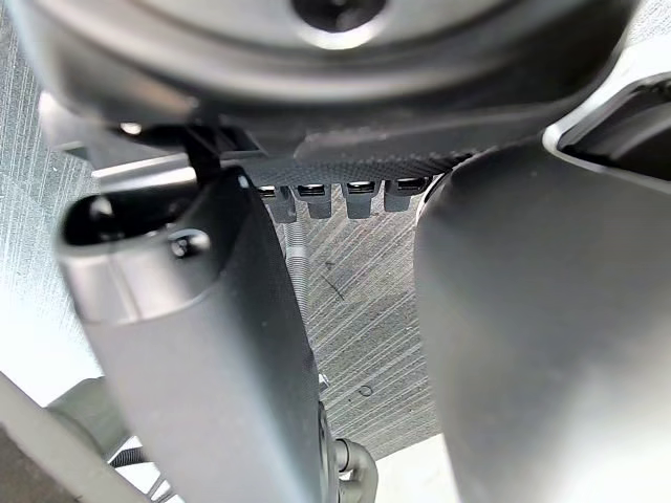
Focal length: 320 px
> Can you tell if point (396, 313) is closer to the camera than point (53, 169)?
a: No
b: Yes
b
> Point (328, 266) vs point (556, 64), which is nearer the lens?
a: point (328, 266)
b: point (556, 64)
b
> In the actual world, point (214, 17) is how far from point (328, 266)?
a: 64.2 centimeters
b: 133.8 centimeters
a
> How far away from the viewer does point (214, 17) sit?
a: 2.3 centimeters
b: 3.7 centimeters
b
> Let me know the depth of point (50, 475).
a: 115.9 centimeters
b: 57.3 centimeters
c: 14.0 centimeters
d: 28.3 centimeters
c
